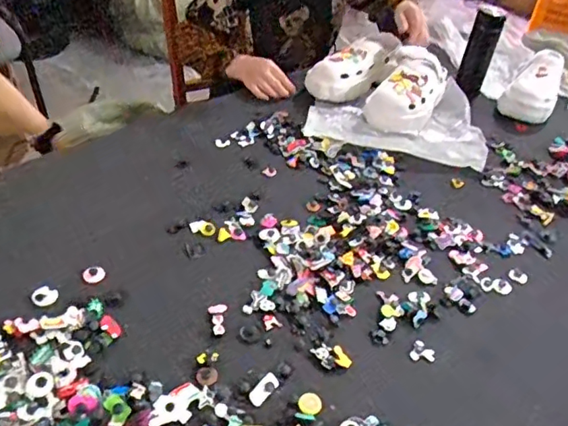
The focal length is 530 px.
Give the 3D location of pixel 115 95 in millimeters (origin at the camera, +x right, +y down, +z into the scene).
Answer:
(-780, -545, 2486)

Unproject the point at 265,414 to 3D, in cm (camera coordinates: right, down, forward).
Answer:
(-2.1, 22.1, 58.6)

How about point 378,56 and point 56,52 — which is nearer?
point 378,56

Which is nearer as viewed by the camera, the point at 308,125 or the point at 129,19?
the point at 308,125

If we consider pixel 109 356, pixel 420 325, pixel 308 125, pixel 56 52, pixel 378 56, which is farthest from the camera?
pixel 56 52

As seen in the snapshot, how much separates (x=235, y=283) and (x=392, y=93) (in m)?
0.523

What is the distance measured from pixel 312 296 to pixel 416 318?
0.141 meters

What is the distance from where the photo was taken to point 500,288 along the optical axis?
2.544ft

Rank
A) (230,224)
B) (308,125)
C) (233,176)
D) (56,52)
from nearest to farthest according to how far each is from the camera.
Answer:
(230,224) → (233,176) → (308,125) → (56,52)

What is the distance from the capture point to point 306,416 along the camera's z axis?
0.587m

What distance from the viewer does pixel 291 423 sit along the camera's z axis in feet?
1.895

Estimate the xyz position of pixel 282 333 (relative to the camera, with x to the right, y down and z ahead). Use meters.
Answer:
(-0.002, 0.151, 0.669)

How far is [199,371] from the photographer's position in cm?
61.6

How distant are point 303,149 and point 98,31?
5.959 feet

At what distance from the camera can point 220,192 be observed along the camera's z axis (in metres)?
0.867

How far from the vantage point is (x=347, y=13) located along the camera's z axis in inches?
52.43

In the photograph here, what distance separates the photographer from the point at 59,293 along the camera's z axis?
684 millimetres

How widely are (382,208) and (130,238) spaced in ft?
1.304

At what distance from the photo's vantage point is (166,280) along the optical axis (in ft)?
2.357

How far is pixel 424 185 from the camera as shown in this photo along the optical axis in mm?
931

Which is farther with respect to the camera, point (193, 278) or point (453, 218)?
point (453, 218)

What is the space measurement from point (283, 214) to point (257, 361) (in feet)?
0.928

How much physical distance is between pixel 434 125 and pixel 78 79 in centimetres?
185.4
